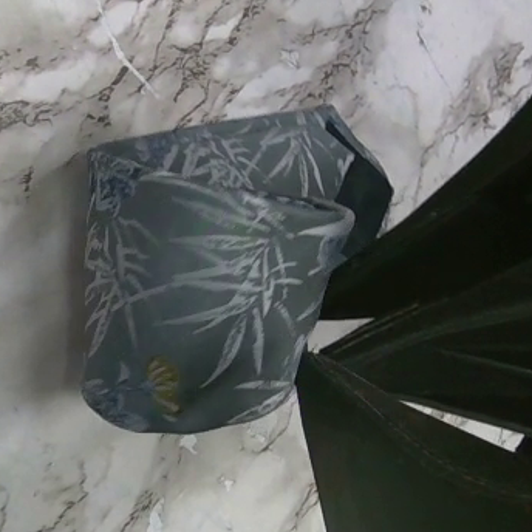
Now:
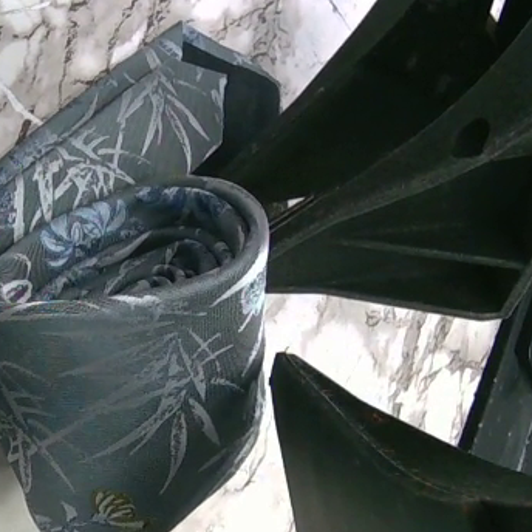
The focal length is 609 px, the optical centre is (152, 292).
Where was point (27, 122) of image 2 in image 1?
[124, 69]
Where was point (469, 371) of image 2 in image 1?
hidden
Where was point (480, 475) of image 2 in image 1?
on the gripper
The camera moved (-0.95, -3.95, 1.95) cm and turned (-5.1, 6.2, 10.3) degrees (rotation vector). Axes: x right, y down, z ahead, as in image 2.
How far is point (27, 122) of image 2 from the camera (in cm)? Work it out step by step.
In image 1: (124, 69)
Lens distortion: small
With the camera's turn undone = (124, 69) rotated by (5.1, -6.2, -10.3) degrees = (9, 17)
Parallax in y = 17 − 122 = -105 px
Pixels from centre = 17 − 292 = -275 px
Depth = (focal length × move down − pixels from centre × move ahead) / parallax = (609 × (-3.95) − (-275) × 1.95) / (-105) = (-2405.55 − (-536.25)) / (-105) = -1869.3 / (-105) = 17.8 cm
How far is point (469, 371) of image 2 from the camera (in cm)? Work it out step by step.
In image 1: hidden, so can't triangulate
Depth ≈ 37.4 cm
